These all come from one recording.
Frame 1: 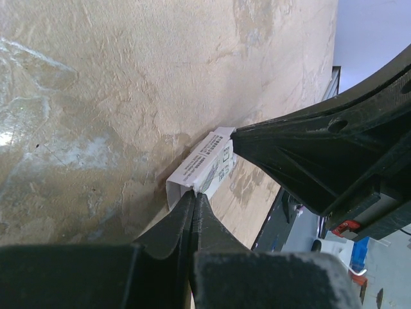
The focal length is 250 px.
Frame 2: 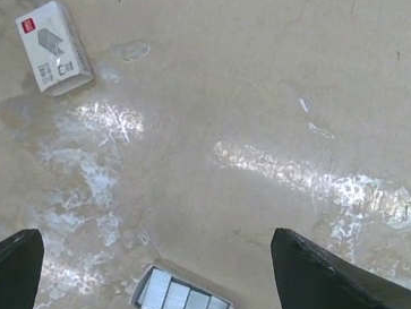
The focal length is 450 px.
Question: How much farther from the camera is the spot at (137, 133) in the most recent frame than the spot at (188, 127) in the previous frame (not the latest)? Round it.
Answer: 5 inches

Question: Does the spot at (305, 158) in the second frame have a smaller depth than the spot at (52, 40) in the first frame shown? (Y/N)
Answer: N

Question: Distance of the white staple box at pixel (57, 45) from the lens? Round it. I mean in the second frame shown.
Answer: 11 inches

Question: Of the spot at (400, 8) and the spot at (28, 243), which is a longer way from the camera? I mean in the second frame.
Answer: the spot at (400, 8)

